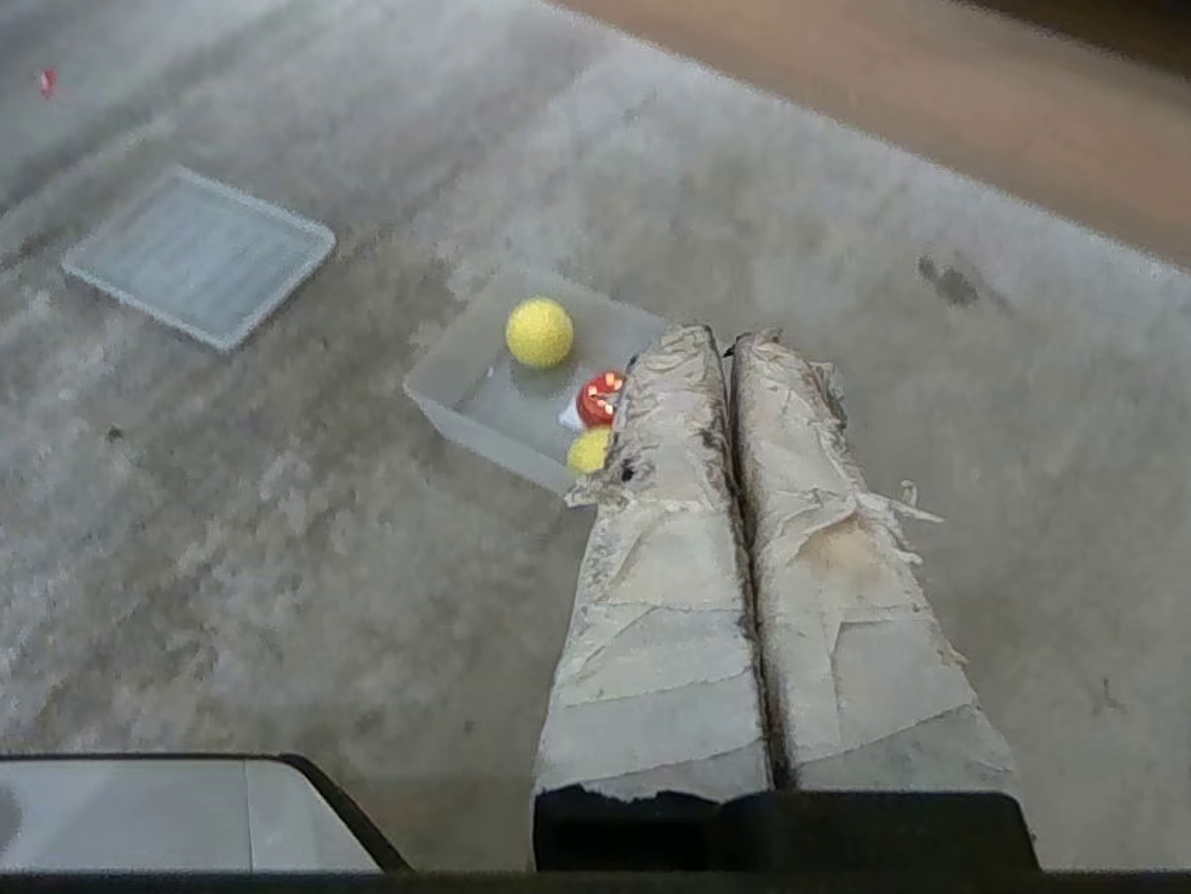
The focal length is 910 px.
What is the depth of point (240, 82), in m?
1.215
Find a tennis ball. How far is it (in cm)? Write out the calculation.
Pixel: (538, 328)
Endpoints: (539, 297), (539, 368)
Size in the image = 368 - 297 = 71 px
Physical size ≈ 6.8 cm
Distance = focal length · physical size / size in the image = 910 · 6.8 / 71 = 87.2 cm
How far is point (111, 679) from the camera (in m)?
0.753
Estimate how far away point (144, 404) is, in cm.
91.3
